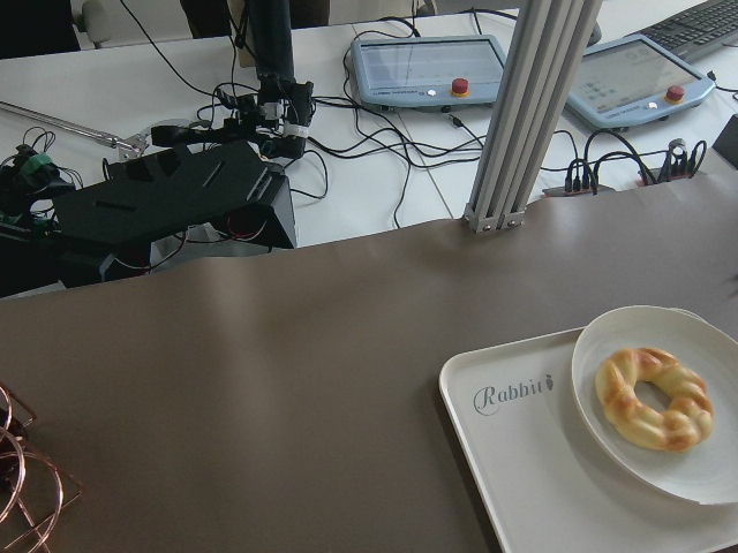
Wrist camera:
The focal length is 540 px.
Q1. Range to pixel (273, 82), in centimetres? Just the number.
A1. 82

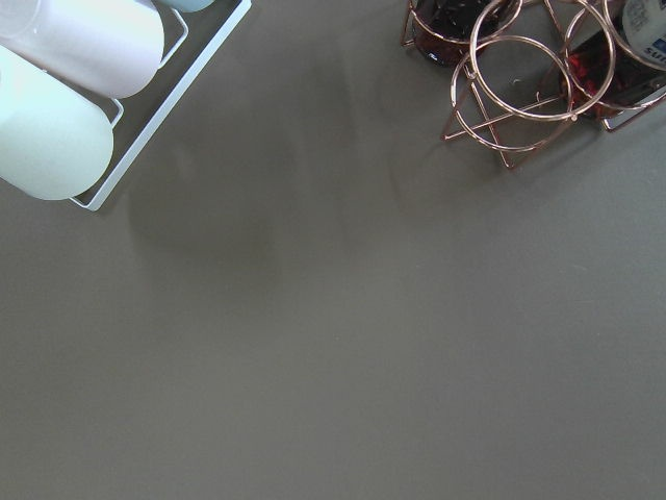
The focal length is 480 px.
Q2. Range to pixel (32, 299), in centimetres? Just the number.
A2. 40

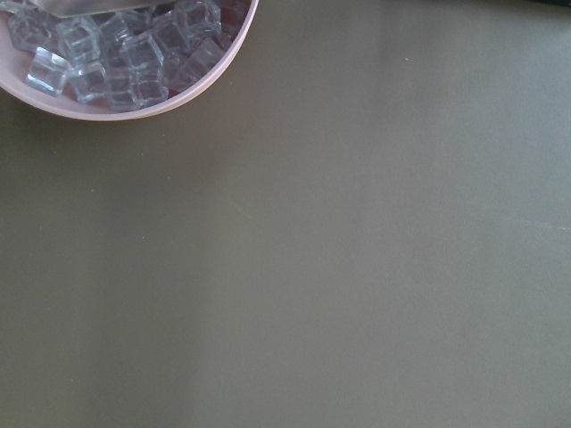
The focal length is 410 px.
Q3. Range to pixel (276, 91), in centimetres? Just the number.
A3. 35

